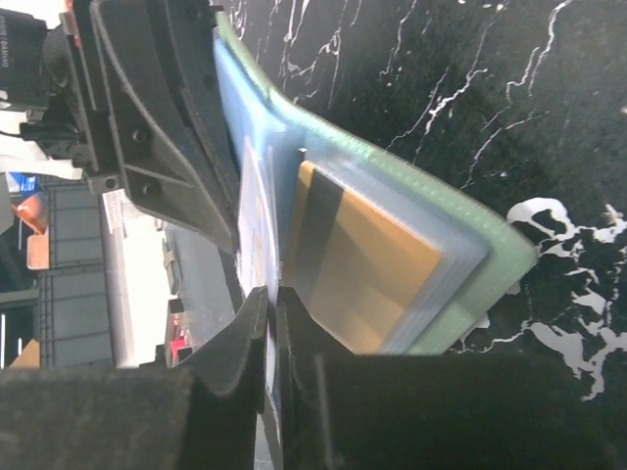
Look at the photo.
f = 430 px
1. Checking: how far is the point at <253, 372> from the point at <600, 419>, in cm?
About 10.8 centimetres.
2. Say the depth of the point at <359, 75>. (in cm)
About 21.4 centimetres.
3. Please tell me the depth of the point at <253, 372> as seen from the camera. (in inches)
About 2.8 inches.
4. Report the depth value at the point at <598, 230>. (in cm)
About 12.0 centimetres.
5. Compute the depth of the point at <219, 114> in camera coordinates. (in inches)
About 7.8 inches.
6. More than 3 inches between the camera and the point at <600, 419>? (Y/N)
Y.
